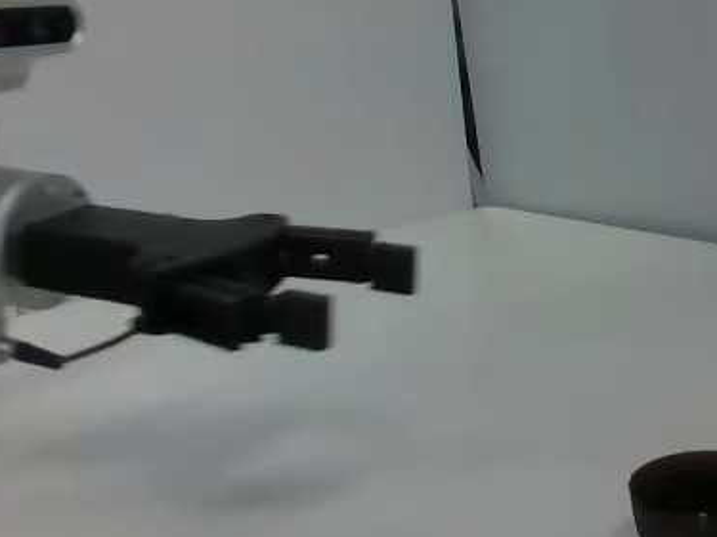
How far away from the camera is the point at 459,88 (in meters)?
1.002

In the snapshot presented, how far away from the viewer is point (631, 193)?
0.864 m

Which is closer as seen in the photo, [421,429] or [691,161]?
[421,429]

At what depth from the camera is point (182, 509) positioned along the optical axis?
1.625 feet

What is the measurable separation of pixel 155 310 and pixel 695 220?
488 millimetres

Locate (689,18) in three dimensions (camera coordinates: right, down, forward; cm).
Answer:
(22.1, -16.7, 76.2)

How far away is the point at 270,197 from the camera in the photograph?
0.942 metres

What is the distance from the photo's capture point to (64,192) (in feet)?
1.648

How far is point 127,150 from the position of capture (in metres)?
0.881

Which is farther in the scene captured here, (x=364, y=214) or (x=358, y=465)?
(x=364, y=214)

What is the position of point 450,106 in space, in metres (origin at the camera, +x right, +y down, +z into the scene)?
(0.080, -0.142, 1.002)

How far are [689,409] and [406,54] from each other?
1.722ft

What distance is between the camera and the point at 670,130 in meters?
0.810

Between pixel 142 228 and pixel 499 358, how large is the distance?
231 mm

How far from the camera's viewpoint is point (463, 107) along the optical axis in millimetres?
1008

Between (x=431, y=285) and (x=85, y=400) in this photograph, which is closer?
(x=85, y=400)

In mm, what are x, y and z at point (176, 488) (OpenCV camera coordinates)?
(-79, 96, 517)

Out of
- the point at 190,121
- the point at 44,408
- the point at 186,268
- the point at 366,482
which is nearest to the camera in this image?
the point at 186,268

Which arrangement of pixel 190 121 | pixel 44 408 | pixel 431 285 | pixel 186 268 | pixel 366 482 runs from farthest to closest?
1. pixel 190 121
2. pixel 431 285
3. pixel 44 408
4. pixel 366 482
5. pixel 186 268

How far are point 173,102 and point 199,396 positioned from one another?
0.326 m

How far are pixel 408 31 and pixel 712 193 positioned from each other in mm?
308

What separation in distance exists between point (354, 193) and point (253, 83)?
0.430ft

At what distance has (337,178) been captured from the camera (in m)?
0.966
